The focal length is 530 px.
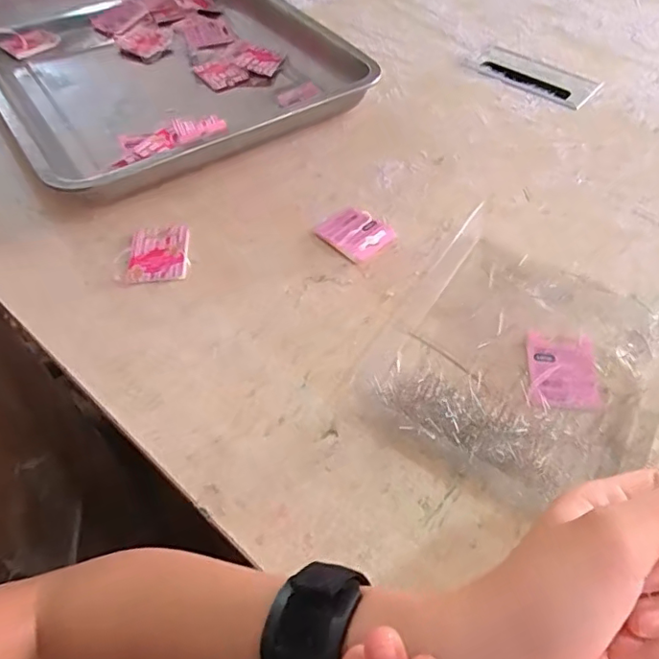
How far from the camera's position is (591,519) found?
19.1cm

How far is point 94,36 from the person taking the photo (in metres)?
0.716

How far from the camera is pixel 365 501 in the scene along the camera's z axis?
1.067 feet

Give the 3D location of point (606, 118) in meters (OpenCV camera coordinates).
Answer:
(0.310, -0.235, 0.554)

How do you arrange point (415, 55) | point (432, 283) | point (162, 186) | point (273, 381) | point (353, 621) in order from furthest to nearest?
point (415, 55) > point (162, 186) > point (432, 283) > point (273, 381) > point (353, 621)

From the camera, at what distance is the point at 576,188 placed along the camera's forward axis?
481 millimetres

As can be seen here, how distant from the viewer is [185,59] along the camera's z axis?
66.6 cm

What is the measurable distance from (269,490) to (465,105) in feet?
1.546

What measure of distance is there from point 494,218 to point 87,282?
0.343 meters

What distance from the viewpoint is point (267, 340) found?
40.0cm

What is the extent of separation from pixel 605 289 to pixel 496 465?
182mm

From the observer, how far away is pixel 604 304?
396 millimetres

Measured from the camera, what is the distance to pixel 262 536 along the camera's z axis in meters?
0.318

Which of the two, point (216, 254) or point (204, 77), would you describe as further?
point (204, 77)

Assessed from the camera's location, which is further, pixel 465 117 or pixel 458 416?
pixel 465 117

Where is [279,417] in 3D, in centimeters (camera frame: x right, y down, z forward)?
(-3.1, 5.6, 35.7)

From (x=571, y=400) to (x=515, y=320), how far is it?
0.071 meters

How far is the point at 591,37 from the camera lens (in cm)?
67.7

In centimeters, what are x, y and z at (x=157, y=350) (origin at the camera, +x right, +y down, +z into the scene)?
(-12.0, 1.4, 39.4)

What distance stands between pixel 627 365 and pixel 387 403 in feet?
0.569

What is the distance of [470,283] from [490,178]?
0.471ft

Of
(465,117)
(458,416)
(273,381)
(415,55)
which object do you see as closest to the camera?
(458,416)

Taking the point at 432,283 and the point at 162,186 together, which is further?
the point at 162,186
